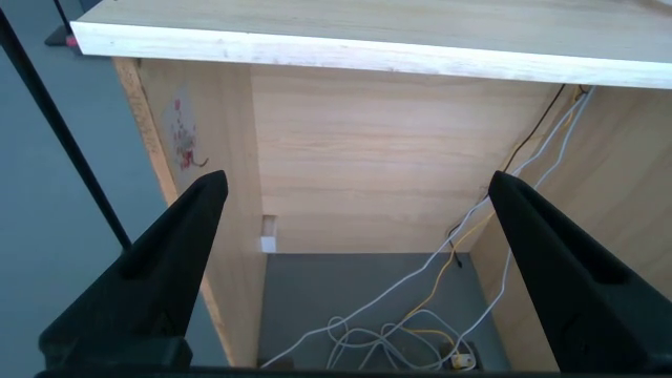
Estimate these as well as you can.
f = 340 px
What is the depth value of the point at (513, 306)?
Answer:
Measured from the camera, the point at (513, 306) is 42.2 inches away.
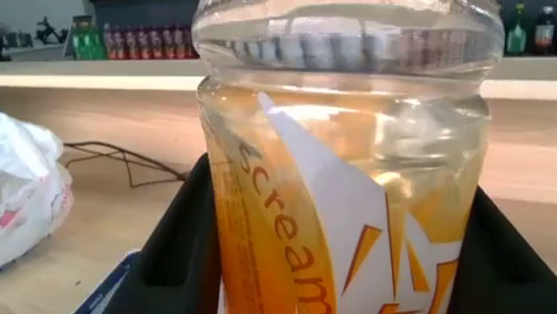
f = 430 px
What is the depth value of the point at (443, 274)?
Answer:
Measured from the camera, the point at (443, 274) is 3.4 inches away.
